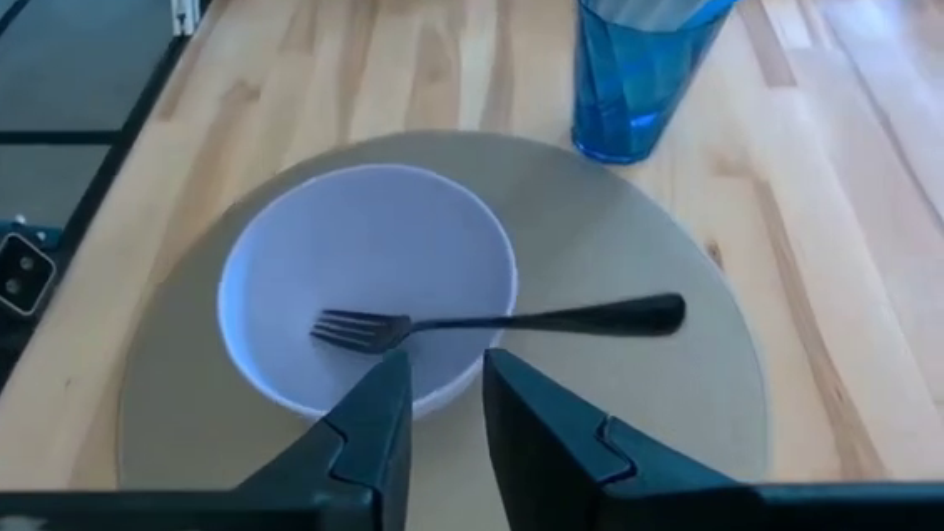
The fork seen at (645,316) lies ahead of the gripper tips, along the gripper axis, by 8 centimetres.
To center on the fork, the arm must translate right.
